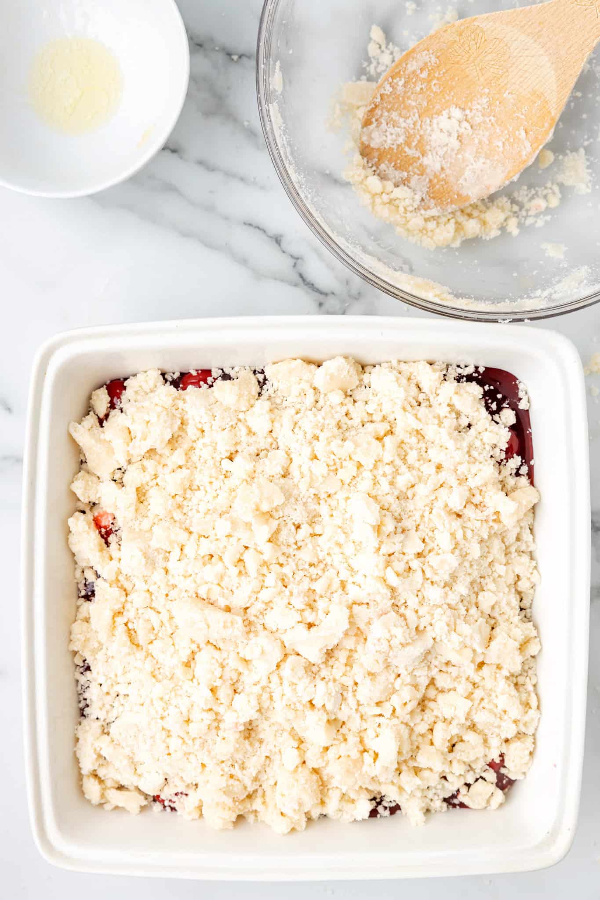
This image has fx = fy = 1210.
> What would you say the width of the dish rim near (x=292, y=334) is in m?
0.235 meters
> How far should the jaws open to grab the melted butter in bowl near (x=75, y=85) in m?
0.043 meters
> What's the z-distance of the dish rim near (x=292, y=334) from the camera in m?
0.497 meters
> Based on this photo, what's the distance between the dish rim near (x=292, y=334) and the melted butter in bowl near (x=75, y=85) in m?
0.165 meters
